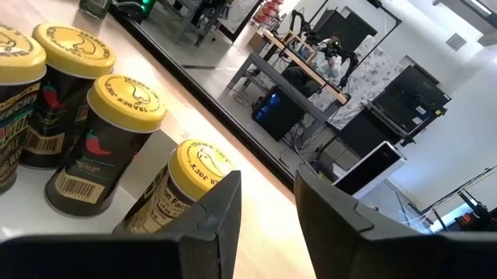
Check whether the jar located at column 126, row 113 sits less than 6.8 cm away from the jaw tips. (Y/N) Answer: N
